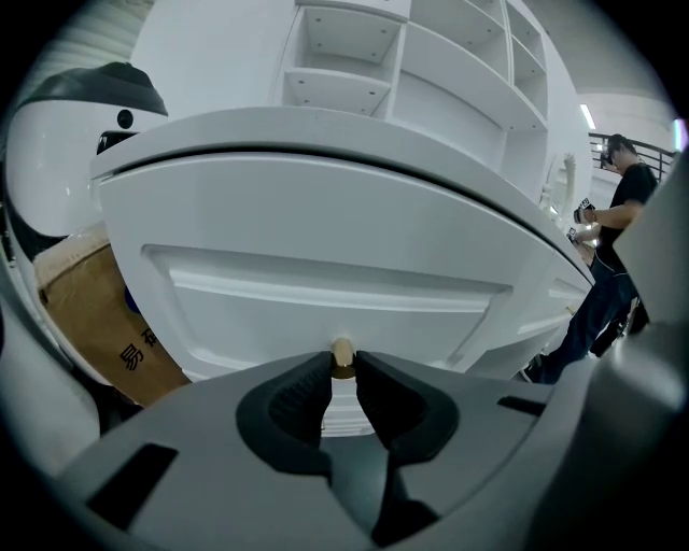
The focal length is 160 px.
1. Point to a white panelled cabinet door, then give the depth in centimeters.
(x=324, y=285), 11.2 centimeters
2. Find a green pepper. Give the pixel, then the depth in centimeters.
I can't spot any green pepper.
